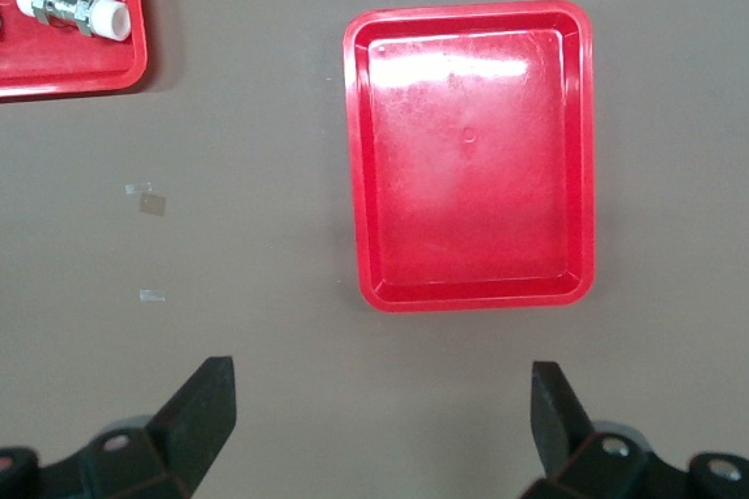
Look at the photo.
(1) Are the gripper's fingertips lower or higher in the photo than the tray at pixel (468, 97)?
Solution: Lower.
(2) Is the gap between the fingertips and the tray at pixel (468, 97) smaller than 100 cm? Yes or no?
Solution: Yes.
